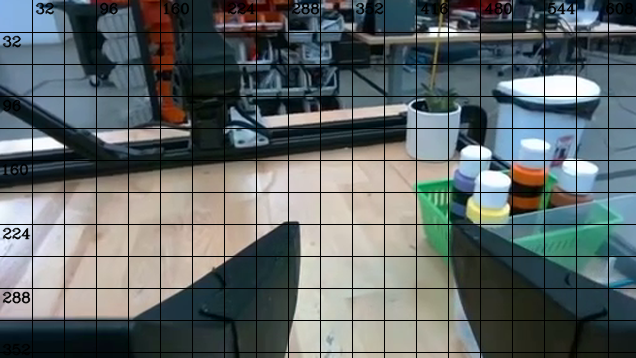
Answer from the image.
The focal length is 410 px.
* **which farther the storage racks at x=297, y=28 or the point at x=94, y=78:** The point at x=94, y=78
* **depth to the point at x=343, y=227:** 44 centimetres
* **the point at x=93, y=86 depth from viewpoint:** 361 centimetres
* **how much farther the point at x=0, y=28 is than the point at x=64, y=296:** 403 centimetres
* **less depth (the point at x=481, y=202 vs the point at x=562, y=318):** The point at x=562, y=318
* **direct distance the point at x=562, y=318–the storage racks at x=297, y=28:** 217 centimetres
